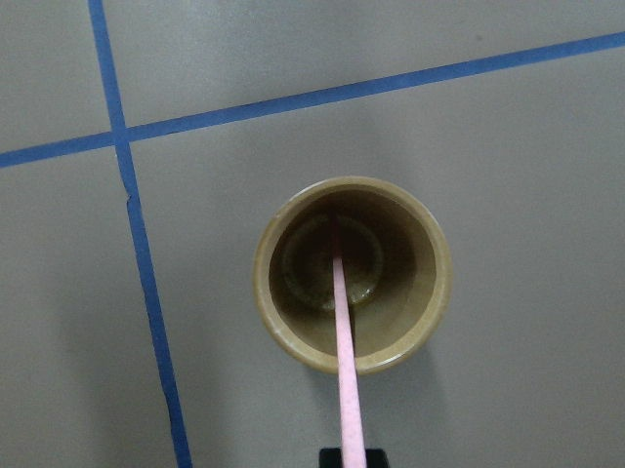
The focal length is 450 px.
need distance the spot at (185,454) to the spot at (580,44)
Report lengths in cm. Answer in JSON. -> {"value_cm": 40.2}
need distance the spot at (9,283) to the spot at (489,17)
Report lengths in cm. Answer in JSON. -> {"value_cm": 38.4}
need distance the spot at (49,407) to the spot at (493,78)
Report lengths in cm. Answer in JSON. -> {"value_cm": 38.6}
Find the distance between the spot at (9,283) and the camera. Report lengths in cm. Answer in JSON. -> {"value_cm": 31.0}
How far away does the spot at (493,78) sit from the point where this was shot in cm? Answer in JSON. -> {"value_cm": 31.9}
I'd like the distance from the camera to the spot at (49,407). Report lengths in cm. Answer in JSON. -> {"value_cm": 31.0}
depth of the spot at (185,454)
Report lengths in cm. Answer in JSON. -> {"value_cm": 31.2}
